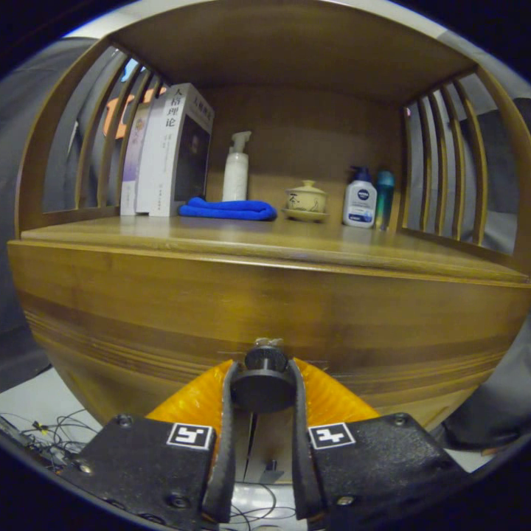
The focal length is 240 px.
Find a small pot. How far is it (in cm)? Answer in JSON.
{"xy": [304, 198], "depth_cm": 38.3}
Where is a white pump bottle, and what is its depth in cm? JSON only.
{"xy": [235, 167], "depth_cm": 39.7}
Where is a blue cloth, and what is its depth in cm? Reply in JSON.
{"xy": [255, 211], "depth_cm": 32.8}
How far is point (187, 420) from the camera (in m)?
0.074
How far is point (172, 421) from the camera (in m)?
0.071
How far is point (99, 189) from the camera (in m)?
0.273
